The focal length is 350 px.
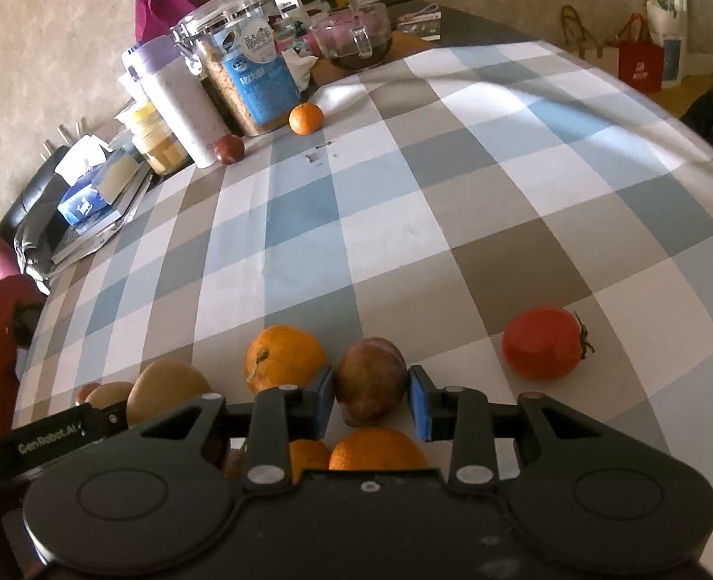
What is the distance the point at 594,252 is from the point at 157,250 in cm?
39.1

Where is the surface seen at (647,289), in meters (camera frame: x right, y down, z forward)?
(0.157, 0.000, 0.145)

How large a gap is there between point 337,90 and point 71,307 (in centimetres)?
44.8

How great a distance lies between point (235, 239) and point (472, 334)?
0.211 meters

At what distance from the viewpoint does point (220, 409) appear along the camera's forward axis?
0.264 feet

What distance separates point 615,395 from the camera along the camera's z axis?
0.414 feet

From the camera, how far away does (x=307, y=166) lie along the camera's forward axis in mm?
319

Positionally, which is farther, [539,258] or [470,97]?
[470,97]

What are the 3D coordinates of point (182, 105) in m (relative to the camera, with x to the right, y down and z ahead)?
(-0.210, -0.217, 0.346)

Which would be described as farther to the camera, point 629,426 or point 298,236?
point 298,236

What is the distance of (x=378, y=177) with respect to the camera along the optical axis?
0.887ft

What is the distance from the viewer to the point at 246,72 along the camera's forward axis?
33.2cm

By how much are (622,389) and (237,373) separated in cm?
21.4

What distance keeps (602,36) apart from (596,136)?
5.971 ft

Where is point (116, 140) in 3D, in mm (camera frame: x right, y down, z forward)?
(-496, -302, 559)

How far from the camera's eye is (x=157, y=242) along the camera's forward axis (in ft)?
1.147

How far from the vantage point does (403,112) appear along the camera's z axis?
1.056 ft

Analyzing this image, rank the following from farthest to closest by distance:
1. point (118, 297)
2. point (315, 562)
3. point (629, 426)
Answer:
1. point (118, 297)
2. point (629, 426)
3. point (315, 562)

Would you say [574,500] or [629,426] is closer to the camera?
[574,500]

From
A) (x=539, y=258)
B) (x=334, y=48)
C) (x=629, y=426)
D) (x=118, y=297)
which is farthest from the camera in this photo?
(x=334, y=48)

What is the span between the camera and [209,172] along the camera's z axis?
1.318 feet

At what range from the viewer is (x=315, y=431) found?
0.308 ft

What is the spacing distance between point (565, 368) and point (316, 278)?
0.520 ft
